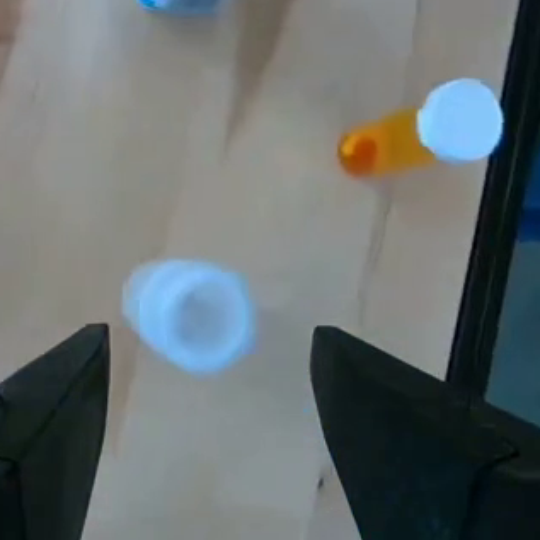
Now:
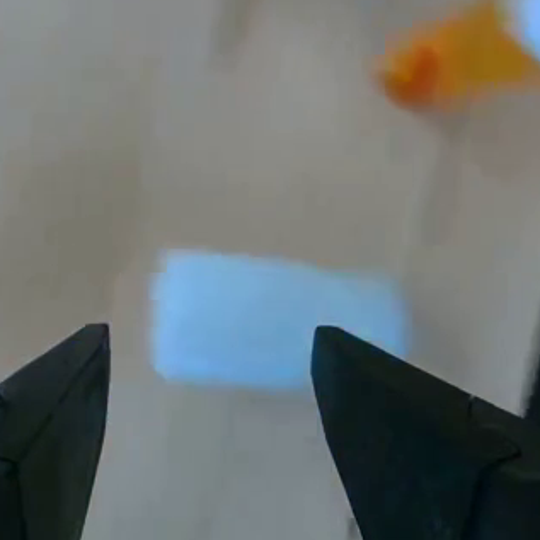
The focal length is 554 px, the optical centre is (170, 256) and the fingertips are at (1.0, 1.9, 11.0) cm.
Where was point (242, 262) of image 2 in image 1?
[238, 281]
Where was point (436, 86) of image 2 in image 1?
[375, 164]
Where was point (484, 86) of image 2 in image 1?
[406, 165]
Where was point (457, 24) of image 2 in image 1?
[388, 123]
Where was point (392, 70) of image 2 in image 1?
[346, 152]
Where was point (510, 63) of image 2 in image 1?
[420, 154]
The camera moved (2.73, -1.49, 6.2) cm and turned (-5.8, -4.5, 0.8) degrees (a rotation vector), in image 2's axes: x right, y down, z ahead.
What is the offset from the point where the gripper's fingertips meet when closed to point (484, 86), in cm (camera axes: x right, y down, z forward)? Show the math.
Match in image 1: (406, 165)
Lens distortion: small, but the point shifts too little to triangulate reliably
Depth: about 13.2 cm
Right of the camera = (x - centre x) * depth / focal length = (484 - 170) * 13.2 / 554 = 7.5 cm
Down from the camera = (y - centre y) * depth / focal length = (86 - 256) * 13.2 / 554 = -4.1 cm
Offset = (right, down, depth) - fingertips = (7.5, -4.1, 13.2) - (1.0, 1.9, 11.0) = (6.5, -6.0, 2.2) cm
Between the fingers? no
